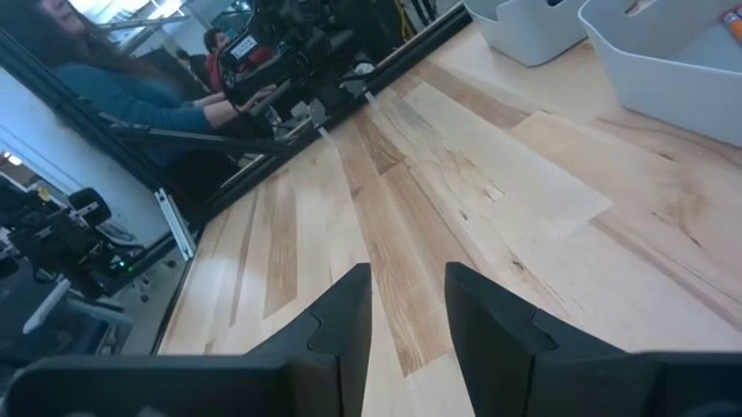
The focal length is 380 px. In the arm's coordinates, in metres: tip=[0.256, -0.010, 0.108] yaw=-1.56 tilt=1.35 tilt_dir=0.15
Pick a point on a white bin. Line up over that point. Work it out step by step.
White bin: pixel (668, 50)
Where the gripper would land: below the picture
Offset right in the picture ≈ 0.197 m
Offset up in the picture ≈ 0.239 m
Picture right, in the arm's axes = (cos(yaw), sin(yaw)) = (cos(-1.56), sin(-1.56)) = (0.011, -1.000)
Picture up, in the arm's axes = (-sin(yaw), cos(yaw)) = (1.000, 0.011)
Move = offset right · picture right + offset up · picture up = 0.197 · (0.011, -1.000) + 0.239 · (1.000, 0.011) = (0.241, -0.194) m
New position = tip + move = (0.256, -0.010) + (0.241, -0.194) = (0.497, -0.204) m
Distance to move = √(0.241² + (-0.194)²) = 0.309 m
Already lined up (within 0.02 m)? 0.309 ≥ 0.02, so no
